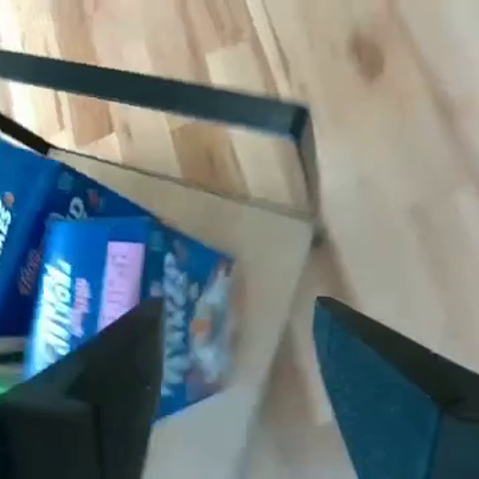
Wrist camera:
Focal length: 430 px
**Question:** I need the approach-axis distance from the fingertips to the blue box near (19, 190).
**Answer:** 5.6 cm

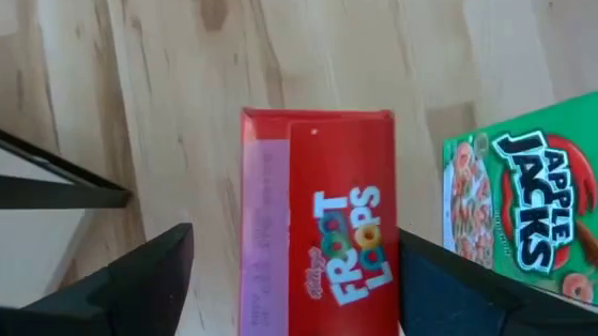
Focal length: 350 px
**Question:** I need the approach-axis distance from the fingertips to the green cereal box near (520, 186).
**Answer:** 4.1 cm

